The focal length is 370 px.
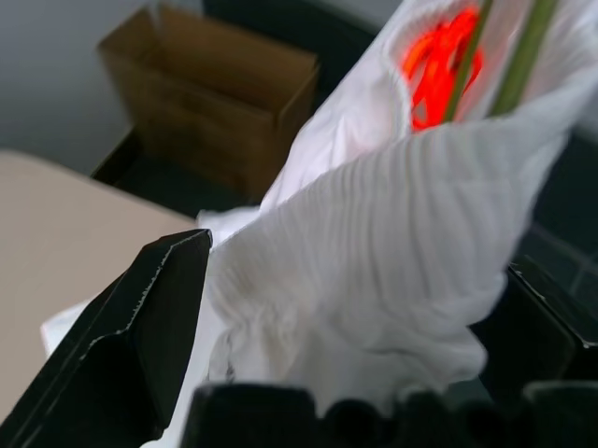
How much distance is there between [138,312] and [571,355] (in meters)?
0.073

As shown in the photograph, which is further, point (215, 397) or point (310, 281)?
point (310, 281)

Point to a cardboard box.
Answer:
(215,83)

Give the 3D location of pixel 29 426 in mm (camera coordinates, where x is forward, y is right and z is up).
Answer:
(49, -36, -28)

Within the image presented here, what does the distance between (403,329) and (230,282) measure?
0.197 feet

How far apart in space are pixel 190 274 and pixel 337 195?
3.9 centimetres

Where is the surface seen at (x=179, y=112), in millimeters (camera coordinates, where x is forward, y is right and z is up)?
(920, -289, 276)

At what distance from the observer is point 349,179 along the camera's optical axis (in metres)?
0.079

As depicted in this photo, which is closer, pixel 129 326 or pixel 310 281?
pixel 129 326

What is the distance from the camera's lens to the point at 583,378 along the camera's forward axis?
0.200ft

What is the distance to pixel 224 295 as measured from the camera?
0.370 ft

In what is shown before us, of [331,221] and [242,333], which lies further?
[242,333]

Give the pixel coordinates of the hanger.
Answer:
[473,46]

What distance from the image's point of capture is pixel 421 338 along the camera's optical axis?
66 mm

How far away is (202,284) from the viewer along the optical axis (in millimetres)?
93

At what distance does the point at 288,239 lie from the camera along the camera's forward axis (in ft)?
0.314

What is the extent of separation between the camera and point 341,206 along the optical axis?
0.261 feet

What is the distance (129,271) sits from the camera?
72 mm

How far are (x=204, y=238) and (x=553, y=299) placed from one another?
0.250 ft
